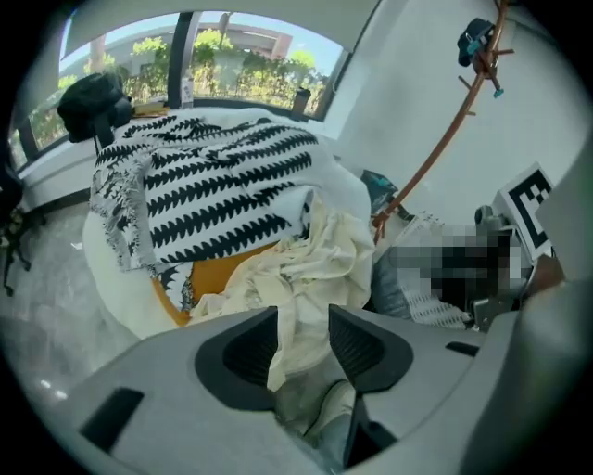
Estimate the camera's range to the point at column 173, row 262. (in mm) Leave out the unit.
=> 204
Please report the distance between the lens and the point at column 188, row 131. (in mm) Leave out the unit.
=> 279
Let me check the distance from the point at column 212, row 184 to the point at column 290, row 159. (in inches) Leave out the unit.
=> 7.7
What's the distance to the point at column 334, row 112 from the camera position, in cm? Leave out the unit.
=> 66.4
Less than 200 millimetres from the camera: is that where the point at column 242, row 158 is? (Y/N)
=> N.
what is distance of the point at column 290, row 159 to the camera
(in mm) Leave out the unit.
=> 326
